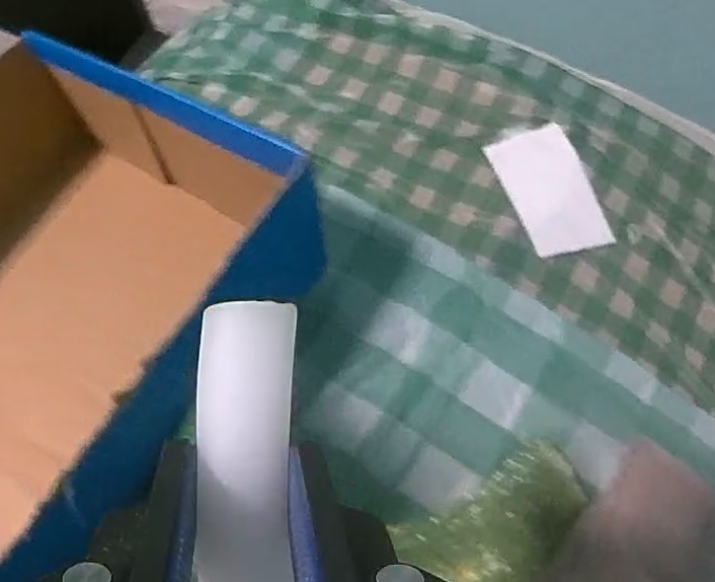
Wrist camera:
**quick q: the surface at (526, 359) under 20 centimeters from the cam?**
no

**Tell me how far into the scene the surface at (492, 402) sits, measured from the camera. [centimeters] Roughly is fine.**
Roughly 34 centimeters from the viewpoint.

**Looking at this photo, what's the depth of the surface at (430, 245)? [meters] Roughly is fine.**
Somewhere near 0.39 meters.

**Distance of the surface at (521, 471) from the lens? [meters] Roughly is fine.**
It's 0.31 meters away.

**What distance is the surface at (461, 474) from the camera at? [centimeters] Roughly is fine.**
It's about 33 centimeters away.

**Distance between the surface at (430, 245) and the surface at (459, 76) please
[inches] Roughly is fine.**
23 inches or so.

